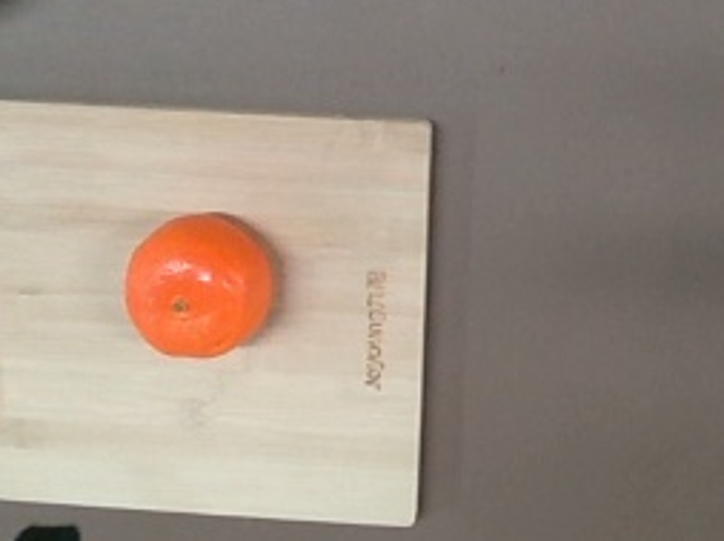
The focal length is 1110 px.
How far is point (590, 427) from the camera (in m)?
0.641
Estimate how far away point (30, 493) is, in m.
0.648
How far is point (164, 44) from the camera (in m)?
0.603
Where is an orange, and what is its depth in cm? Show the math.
Position in the image: (201, 273)
Edge pixels: (127, 284), (273, 284)
Size in the image = 273 − 127 = 146 px
Real size ≈ 7.4 cm
Distance = focal length × real size / size in the image = 1110 × 7.4 / 146 = 56.3 cm
